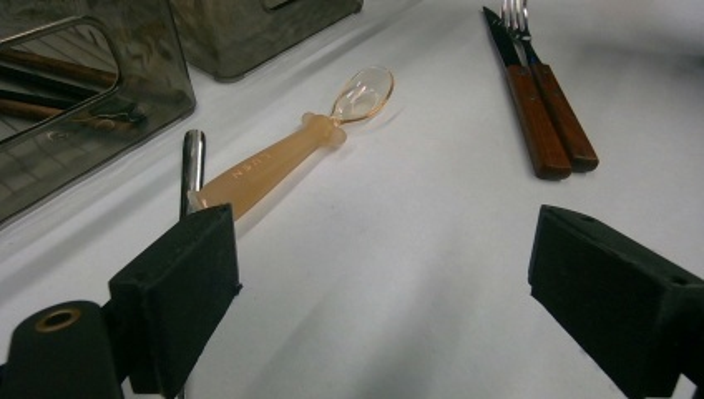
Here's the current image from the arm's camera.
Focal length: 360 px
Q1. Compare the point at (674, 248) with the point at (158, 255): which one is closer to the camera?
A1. The point at (158, 255).

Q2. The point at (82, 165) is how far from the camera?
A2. ~6.2 inches.

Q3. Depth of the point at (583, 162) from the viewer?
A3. ~7.4 inches.

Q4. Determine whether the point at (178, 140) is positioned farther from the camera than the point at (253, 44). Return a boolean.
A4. False

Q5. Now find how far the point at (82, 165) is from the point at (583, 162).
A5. ~9.5 inches.

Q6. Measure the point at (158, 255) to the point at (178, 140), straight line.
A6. ~5.1 inches.

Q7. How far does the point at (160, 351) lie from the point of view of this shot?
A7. ~2.5 inches.

